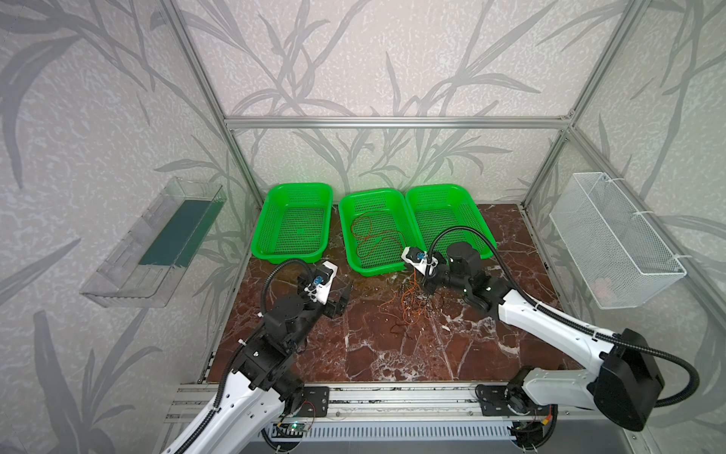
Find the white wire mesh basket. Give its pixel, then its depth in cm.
(617, 267), 78.1 cm
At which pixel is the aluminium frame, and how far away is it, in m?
(567, 122), 0.959 m
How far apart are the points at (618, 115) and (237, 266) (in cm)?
136.7
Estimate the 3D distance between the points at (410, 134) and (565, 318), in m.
0.77
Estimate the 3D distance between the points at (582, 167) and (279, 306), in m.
1.04
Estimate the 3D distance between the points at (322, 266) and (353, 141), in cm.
61.4
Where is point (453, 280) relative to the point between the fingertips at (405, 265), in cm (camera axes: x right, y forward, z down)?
10.2, -12.6, 2.0
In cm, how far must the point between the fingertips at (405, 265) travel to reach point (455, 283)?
16.9
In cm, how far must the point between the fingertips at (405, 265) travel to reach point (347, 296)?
20.9
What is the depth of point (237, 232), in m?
1.13
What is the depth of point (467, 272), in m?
0.61
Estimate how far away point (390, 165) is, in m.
1.14
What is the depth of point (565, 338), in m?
0.47
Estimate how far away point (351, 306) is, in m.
0.93
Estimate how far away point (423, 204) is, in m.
1.21
